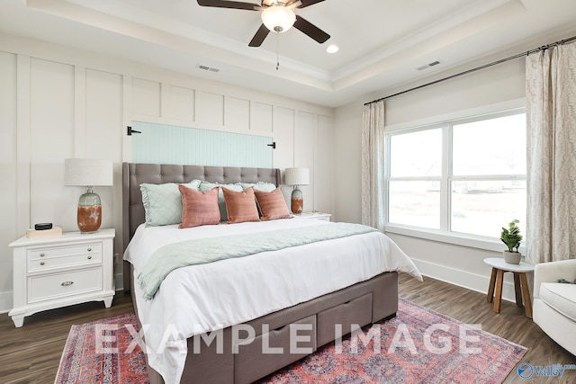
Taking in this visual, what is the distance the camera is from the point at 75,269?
8.16 feet

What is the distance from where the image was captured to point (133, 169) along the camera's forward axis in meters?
3.09

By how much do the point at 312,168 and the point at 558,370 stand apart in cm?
375

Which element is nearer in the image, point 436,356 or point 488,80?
point 436,356

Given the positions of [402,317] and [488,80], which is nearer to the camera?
[402,317]

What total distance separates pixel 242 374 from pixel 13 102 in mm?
3321

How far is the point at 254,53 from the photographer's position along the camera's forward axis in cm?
337

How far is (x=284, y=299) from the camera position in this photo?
1.74 meters

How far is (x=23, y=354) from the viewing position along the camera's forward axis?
1918 millimetres

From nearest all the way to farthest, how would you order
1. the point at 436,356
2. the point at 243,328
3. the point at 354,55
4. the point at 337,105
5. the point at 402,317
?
the point at 243,328, the point at 436,356, the point at 402,317, the point at 354,55, the point at 337,105

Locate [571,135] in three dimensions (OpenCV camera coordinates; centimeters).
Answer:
(259, -52, 241)

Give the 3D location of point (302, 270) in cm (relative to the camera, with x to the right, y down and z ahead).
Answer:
(10, 55, 185)

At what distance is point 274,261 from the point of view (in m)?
1.73

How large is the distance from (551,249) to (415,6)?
2.68m

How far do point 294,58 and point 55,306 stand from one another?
3.80 metres

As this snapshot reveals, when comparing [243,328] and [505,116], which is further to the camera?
[505,116]

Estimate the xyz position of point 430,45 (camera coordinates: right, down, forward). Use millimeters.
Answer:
(1600, -1645, 2967)

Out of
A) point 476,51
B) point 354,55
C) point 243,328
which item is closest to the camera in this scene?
point 243,328

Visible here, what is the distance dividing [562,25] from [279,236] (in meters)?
3.28

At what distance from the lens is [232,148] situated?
3889 mm

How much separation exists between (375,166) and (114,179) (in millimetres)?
3581

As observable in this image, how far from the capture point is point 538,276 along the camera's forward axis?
219 centimetres

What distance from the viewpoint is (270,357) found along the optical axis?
165cm
